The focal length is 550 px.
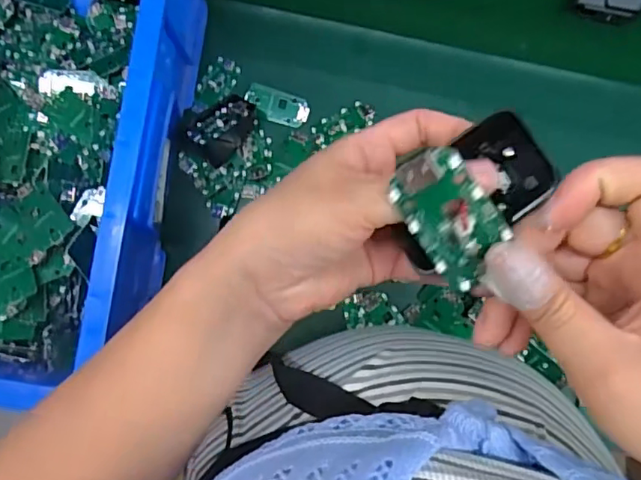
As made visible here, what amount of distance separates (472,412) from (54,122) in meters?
0.434

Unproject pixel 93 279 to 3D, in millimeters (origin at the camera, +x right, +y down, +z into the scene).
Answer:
(-164, 28, 402)

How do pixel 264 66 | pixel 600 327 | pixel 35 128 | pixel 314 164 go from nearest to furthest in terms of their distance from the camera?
1. pixel 600 327
2. pixel 314 164
3. pixel 35 128
4. pixel 264 66

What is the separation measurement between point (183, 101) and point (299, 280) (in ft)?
1.237

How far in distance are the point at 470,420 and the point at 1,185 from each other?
16.33 inches

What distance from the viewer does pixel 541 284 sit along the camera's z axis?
20.1cm

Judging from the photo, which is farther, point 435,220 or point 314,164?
point 314,164

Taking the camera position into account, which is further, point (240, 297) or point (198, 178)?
point (198, 178)

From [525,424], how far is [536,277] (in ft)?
0.506

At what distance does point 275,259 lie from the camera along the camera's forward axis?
0.220 metres

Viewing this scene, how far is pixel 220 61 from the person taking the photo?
56.3cm

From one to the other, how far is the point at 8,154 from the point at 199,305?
38.9 cm

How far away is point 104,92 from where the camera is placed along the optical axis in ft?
1.676

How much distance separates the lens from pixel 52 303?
0.454 meters

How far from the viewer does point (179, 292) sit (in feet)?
0.766

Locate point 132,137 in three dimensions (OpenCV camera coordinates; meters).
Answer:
(-0.140, -0.077, 0.413)

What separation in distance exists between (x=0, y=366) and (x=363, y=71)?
42.2cm

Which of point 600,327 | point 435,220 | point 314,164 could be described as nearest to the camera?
point 600,327

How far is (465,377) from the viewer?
0.336 metres

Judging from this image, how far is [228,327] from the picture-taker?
9.21 inches

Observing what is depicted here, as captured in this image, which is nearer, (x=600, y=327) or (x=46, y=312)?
(x=600, y=327)

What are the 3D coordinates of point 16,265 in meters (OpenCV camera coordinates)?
(-0.240, 0.020, 0.439)

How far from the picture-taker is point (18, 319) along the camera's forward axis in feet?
1.479
